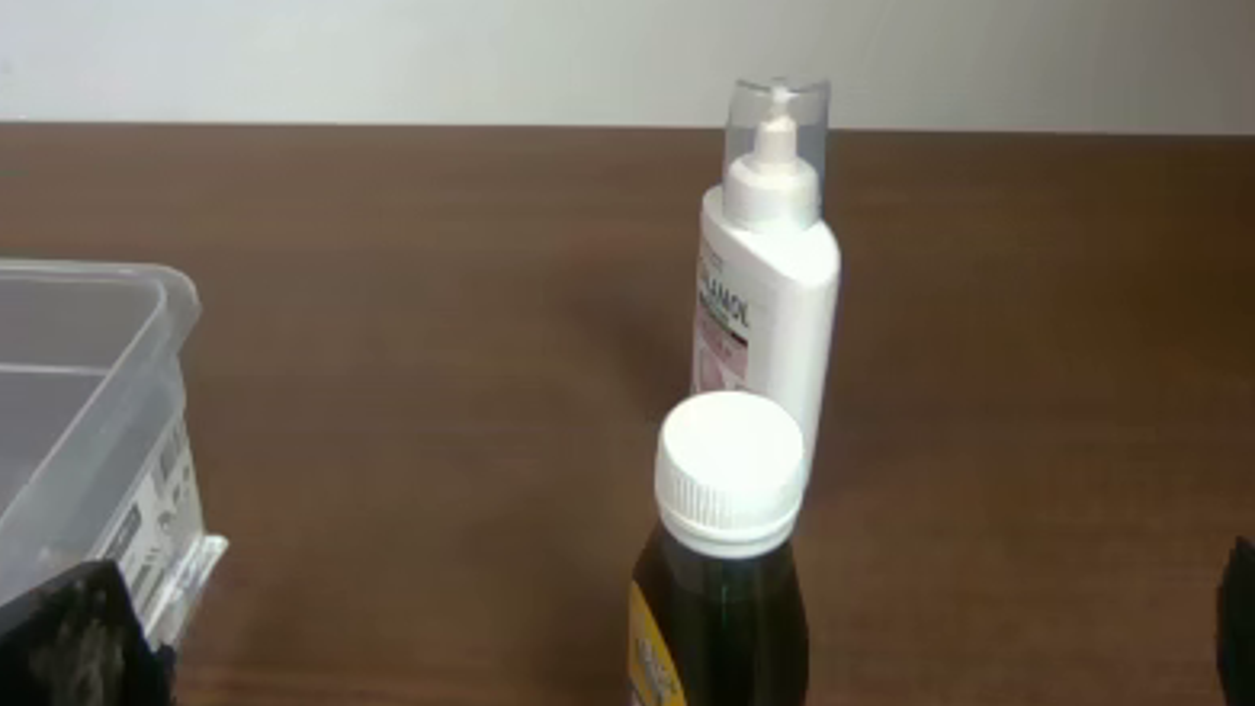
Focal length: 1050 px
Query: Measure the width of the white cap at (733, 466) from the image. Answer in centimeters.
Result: Roughly 2.9 cm.
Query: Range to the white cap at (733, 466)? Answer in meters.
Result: Roughly 0.202 m.
